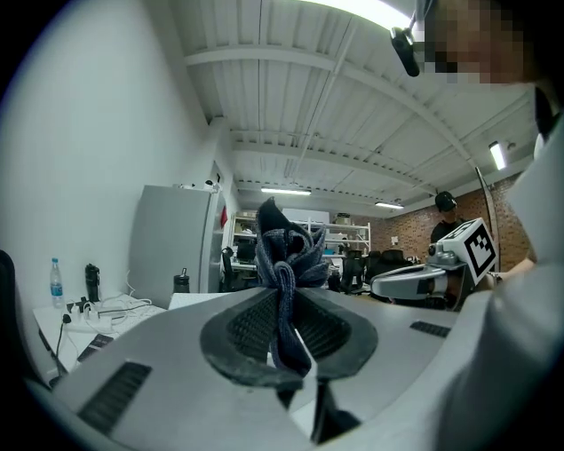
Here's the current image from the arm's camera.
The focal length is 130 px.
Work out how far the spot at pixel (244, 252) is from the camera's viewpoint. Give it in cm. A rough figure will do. 306 cm.
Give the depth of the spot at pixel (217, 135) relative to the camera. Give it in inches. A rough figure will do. 57 in.
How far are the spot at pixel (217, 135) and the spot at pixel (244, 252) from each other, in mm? 2419 mm.
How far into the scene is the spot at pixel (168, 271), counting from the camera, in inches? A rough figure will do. 25 in.
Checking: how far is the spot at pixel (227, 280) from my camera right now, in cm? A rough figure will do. 205 cm.
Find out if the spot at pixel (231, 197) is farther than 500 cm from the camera No.
